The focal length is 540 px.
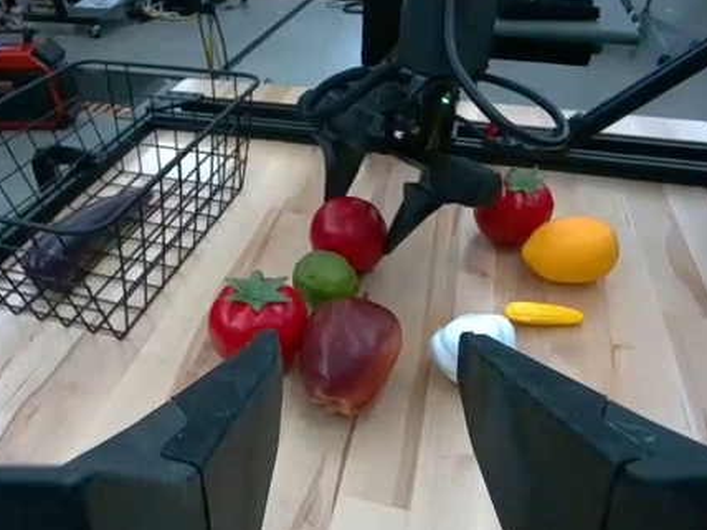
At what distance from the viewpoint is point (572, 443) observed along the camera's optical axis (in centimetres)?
6.7

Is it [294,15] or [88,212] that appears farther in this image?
[294,15]

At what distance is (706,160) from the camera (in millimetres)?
623

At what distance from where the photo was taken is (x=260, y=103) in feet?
2.389

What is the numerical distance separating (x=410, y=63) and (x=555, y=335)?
0.778ft

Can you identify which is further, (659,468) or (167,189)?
(167,189)

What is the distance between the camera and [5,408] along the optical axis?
0.362 m

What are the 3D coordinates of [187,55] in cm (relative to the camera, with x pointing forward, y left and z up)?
(320.7, 102.1, 128.6)

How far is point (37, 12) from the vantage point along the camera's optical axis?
3591mm

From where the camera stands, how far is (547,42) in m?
0.874

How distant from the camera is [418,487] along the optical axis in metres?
0.329

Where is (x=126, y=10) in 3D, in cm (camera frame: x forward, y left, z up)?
(367.1, 161.3, 180.4)

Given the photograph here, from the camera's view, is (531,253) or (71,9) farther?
(71,9)

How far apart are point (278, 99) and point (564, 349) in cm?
53.2

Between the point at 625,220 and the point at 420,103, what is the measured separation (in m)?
0.285

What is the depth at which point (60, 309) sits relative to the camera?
438 mm

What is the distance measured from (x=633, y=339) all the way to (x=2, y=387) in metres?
0.479

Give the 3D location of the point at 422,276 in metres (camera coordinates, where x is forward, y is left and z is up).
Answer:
(0.482, -0.060, -0.010)

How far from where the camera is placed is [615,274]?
48.8 centimetres

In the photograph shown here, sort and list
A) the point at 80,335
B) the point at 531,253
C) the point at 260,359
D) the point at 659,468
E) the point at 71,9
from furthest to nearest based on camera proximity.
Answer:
the point at 71,9 → the point at 531,253 → the point at 80,335 → the point at 260,359 → the point at 659,468

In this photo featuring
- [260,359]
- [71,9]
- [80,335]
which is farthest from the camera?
[71,9]

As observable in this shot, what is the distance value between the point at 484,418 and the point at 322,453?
0.273 metres

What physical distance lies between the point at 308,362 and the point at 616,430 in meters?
0.291
